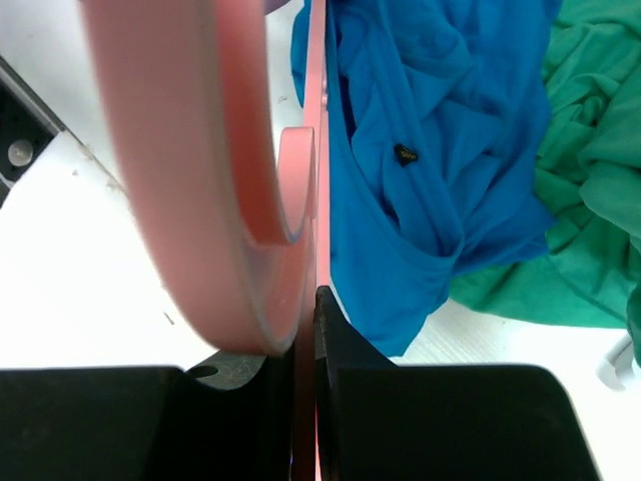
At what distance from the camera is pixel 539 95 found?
0.310 meters

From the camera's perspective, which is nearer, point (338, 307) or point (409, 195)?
point (338, 307)

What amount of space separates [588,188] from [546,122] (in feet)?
0.334

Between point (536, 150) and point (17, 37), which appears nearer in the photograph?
point (536, 150)

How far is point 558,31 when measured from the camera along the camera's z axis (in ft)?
1.108

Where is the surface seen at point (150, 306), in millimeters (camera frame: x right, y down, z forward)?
(-174, 64, 399)

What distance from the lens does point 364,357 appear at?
0.081 meters

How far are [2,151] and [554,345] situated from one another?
0.592 metres

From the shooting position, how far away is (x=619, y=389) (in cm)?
33.0

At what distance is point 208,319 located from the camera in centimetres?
5.9

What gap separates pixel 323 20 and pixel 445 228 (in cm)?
17.1

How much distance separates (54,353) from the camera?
41.4 cm

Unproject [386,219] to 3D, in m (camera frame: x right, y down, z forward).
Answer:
(0.051, -0.019, 0.321)

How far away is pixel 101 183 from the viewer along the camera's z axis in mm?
417

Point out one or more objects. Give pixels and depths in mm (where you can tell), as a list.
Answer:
- t-shirt (421,120): 291 mm
- hanger (240,199)

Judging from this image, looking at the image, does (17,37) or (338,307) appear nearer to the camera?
(338,307)

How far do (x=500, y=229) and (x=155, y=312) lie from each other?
0.331 meters

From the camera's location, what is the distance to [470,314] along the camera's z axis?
35.1 cm
